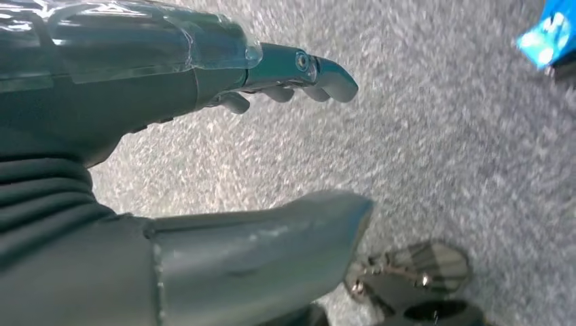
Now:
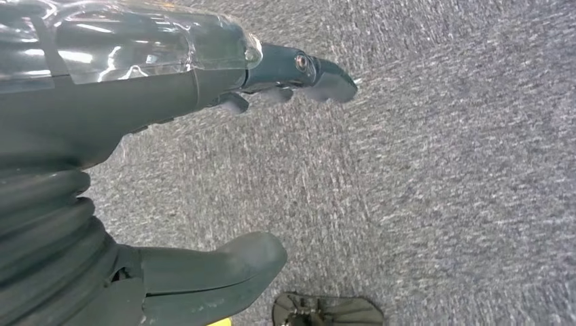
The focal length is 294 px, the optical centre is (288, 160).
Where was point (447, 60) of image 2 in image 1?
out of view
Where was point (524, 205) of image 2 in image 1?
out of view
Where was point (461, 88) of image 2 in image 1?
out of view
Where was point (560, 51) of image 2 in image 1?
out of view
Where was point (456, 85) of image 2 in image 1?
out of view
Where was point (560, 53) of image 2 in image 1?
out of view
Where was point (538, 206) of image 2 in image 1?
out of view
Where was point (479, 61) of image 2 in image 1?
out of view
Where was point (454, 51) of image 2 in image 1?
out of view
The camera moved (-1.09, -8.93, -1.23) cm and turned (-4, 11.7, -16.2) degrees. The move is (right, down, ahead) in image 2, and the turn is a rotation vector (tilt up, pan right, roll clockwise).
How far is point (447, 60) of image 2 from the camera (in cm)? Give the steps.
In image 1: out of view, so can't triangulate
Estimated depth ≈ 44.3 cm
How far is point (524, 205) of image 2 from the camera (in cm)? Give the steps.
In image 1: out of view, so can't triangulate
Estimated depth ≈ 37.8 cm
